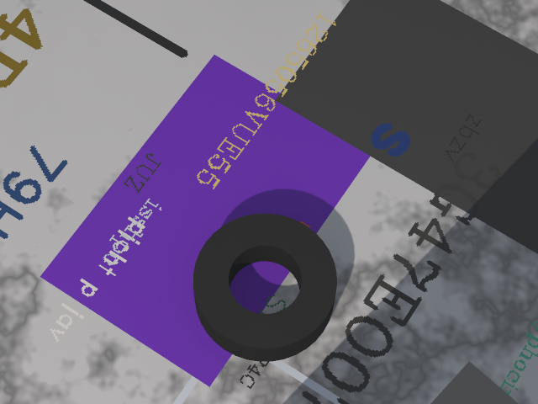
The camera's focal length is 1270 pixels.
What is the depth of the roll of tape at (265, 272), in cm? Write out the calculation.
Actual size ≈ 6.5 cm
Opposite edges: (265, 214), (265, 361)
Size in the image = 361 − 214 = 147 px
Distance from the camera = focal length × actual size / size in the image = 1270 × 6.5 / 147 = 56.2 cm
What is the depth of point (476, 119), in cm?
60.9
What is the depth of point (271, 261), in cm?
57.6
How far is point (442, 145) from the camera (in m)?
0.60
